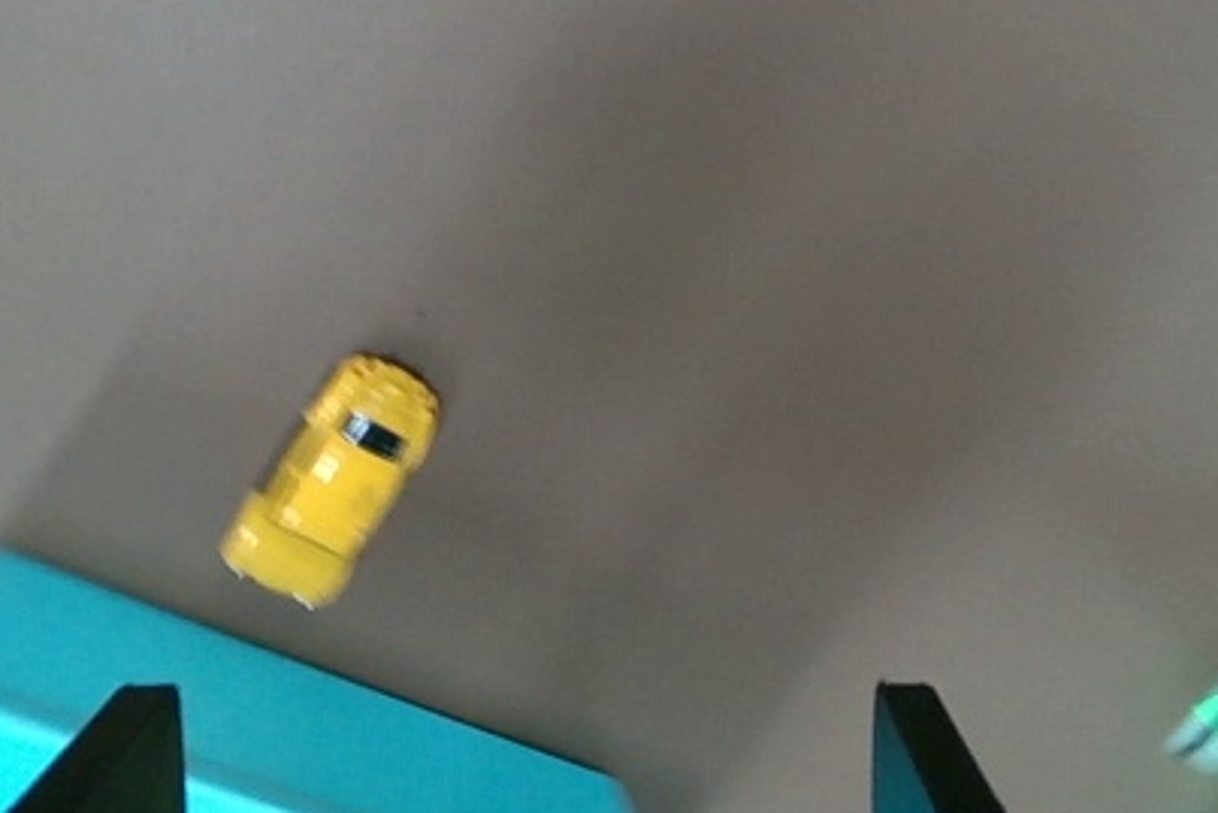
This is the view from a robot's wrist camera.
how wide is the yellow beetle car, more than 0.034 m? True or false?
true
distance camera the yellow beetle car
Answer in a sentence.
The distance from the camera to the yellow beetle car is 0.447 m.
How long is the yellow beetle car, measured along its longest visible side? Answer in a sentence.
The maximum extent of the yellow beetle car is roughly 0.101 m.
